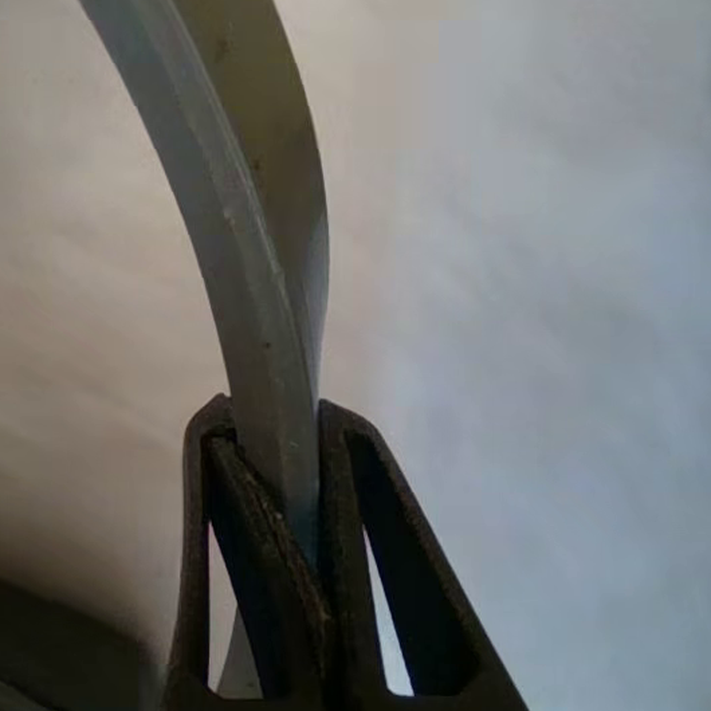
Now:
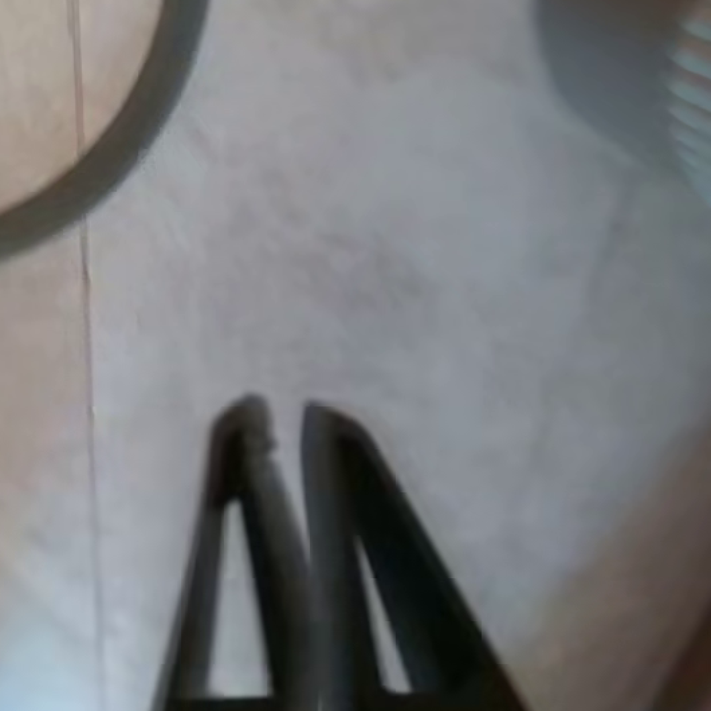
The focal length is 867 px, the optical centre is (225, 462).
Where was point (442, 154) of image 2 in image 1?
[654, 222]
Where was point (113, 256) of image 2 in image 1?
[399, 307]
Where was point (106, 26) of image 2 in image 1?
[401, 149]
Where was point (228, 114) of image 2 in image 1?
[485, 202]
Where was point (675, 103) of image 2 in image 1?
out of view
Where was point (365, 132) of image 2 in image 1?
[590, 208]
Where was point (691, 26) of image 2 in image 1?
out of view
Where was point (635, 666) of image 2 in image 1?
out of view
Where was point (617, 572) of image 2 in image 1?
out of view
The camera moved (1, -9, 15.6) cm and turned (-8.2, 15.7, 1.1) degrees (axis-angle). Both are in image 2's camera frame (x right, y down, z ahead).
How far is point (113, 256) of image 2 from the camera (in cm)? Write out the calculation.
Same point in image 1: (399, 307)
Lens distortion: small
With the camera's turn undone = (399, 307) rotated by (8.2, -15.7, -1.1) degrees = (156, 177)
Disparity in y = 177 - 256 = -79 px
Pixels from centre = 177 - 462 = -285 px
Depth = (focal length · move down - pixels from centre · move ahead) / disparity = (867 · (-9) - (-285) · 15.6) / (-79) = (-7803 - (-4446)) / (-79) = -3357 / (-79) = 42.5 cm
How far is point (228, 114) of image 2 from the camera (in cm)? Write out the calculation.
Same point in image 1: (485, 202)
Lens distortion: small
With the camera's turn undone = (485, 202) rotated by (8.2, -15.7, -1.1) degrees = (241, 71)
Disparity in y = 71 - 114 = -43 px
Pixels from centre = 71 - 462 = -391 px
Depth = (focal length · move down - pixels from centre · move ahead) / disparity = (867 · (-9) - (-391) · 15.6) / (-43) = (-7803 - (-6099.6)) / (-43) = -1703.4 / (-43) = 39.6 cm
